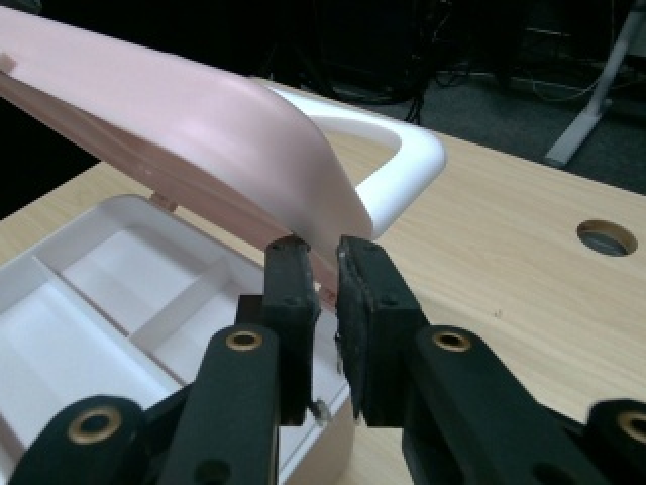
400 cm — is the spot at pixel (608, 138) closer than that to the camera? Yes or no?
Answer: yes
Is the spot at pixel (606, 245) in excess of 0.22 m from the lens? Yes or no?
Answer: yes
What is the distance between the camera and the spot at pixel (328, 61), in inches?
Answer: 73.7 in
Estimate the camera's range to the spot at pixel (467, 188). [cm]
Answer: 49.7 cm
